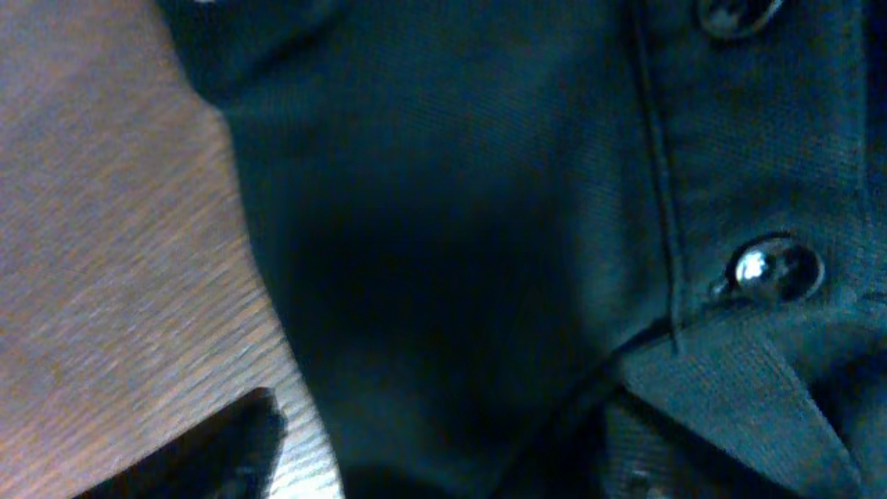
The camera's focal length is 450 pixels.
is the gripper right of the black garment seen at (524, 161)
no
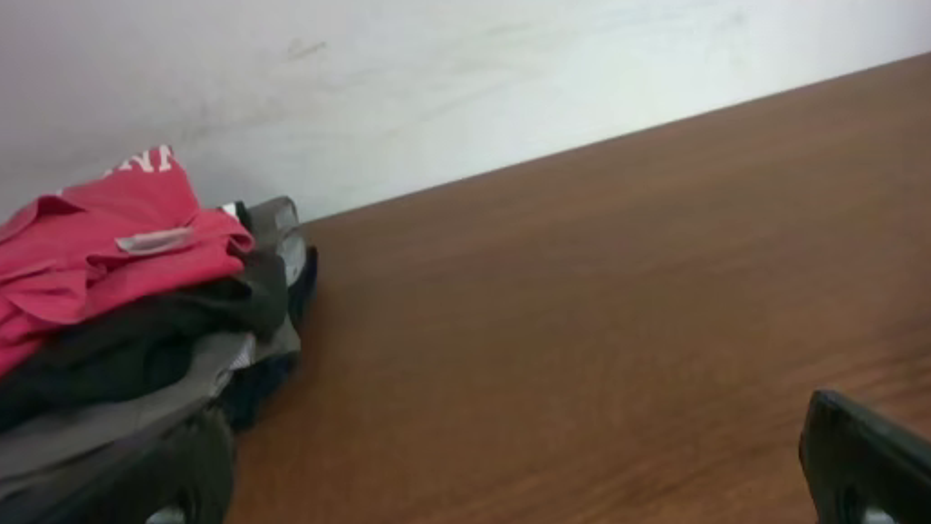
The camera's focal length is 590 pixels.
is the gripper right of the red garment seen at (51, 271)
yes
